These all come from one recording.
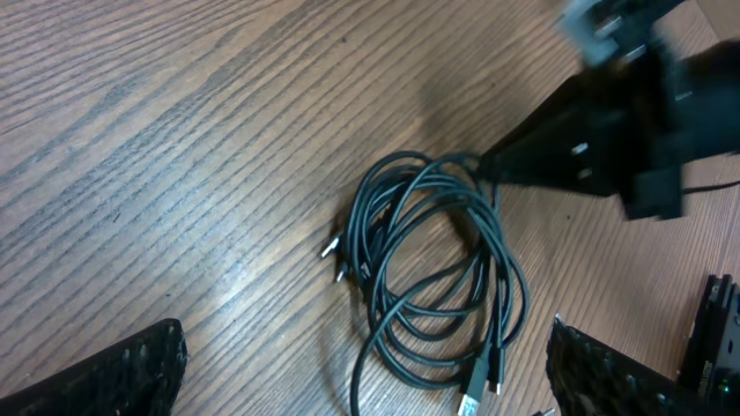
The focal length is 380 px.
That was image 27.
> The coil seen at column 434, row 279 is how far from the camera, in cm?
25.9
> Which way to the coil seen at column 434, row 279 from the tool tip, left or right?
right
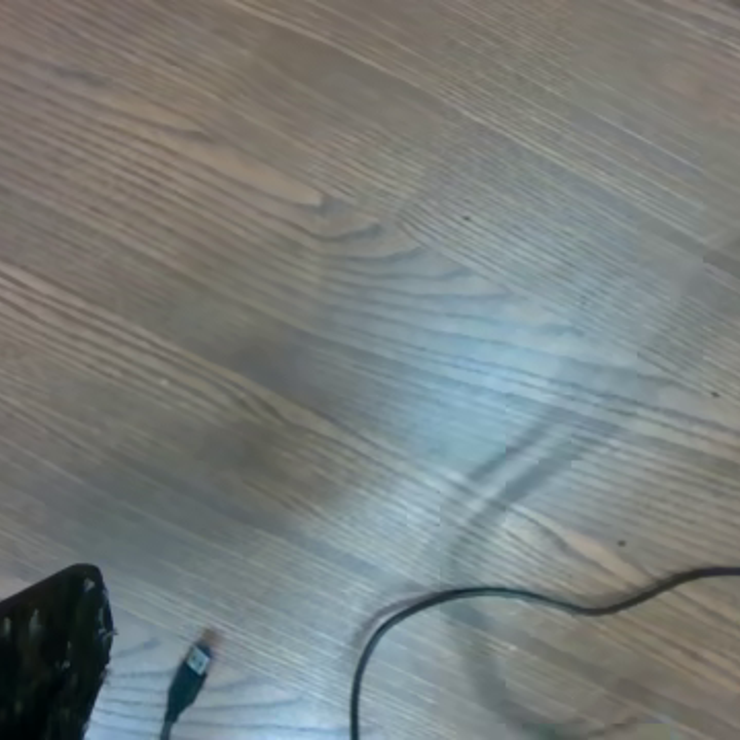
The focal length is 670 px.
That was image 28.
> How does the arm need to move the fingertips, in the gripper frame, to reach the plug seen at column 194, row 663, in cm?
left 14.9, down 26.1, forward 21.0
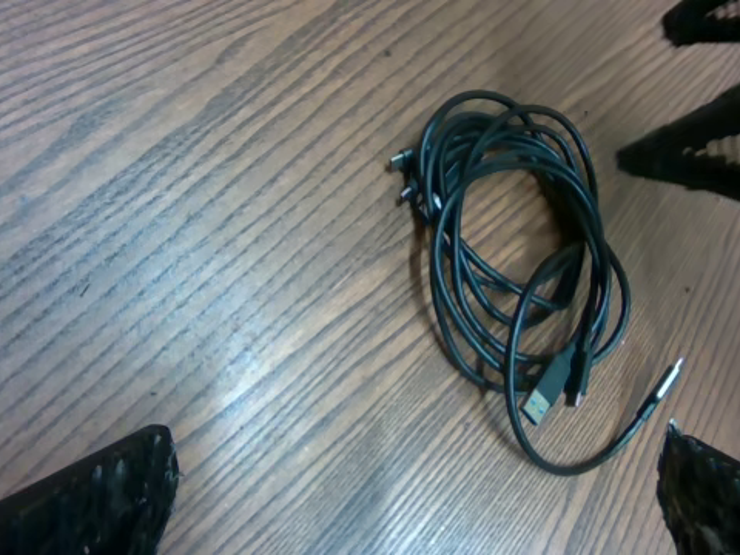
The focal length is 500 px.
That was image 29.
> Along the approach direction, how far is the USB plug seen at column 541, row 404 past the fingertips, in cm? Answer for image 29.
13.2
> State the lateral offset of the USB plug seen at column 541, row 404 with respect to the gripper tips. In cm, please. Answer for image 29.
right 6.1
